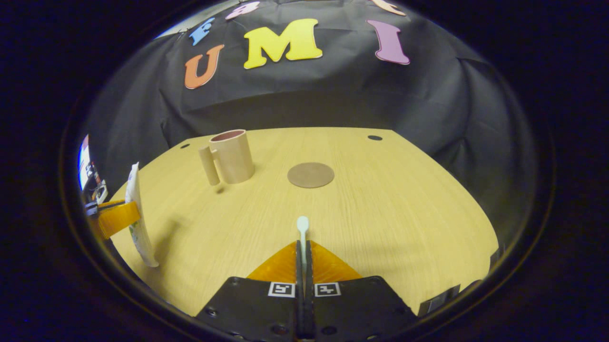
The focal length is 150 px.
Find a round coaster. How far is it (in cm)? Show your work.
Position in the image: (309, 175)
Edge pixels: (287, 175), (334, 175)
Size in pixels = 334 - 287 = 47 px
Actual size ≈ 8.7 cm
Depth = focal length · actual size / size in pixels = 150 · 8.7 / 47 = 27.8 cm
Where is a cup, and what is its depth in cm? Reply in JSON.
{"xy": [227, 150], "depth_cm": 22.4}
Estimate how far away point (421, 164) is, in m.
0.31
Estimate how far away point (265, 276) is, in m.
0.08
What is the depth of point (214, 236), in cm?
15.9
